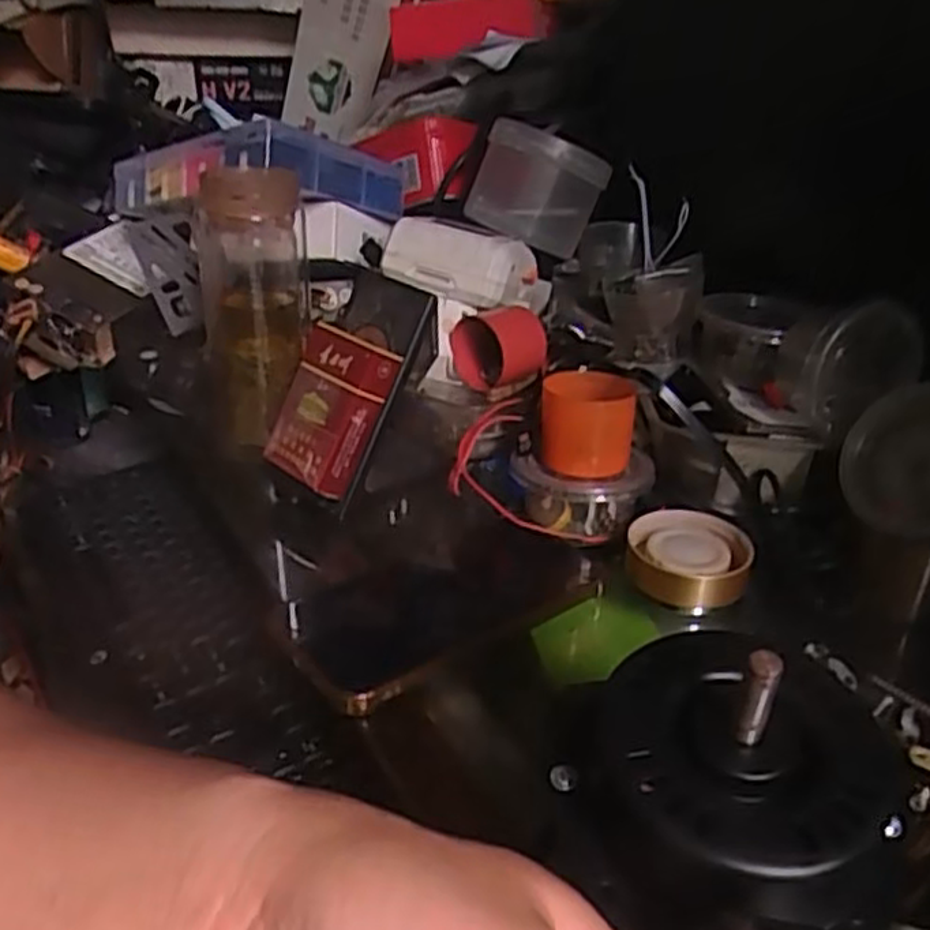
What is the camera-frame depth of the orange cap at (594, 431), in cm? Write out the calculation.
Edge pixels: (588, 370), (588, 480)
True size across the line of sight ≈ 6.3 cm
Apparent size = 480 - 370 = 110 px
Focal length ≈ 890 px
Distance from the camera = focal length × true size / apparent size = 890 × 6.3 / 110 = 51.0 cm
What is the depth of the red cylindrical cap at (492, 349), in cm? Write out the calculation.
Edge pixels: (450, 349), (547, 349)
True size across the line of sight ≈ 6.0 cm
Apparent size = 547 - 450 = 97 px
Distance from the camera = focal length × true size / apparent size = 890 × 6.0 / 97 = 55.1 cm
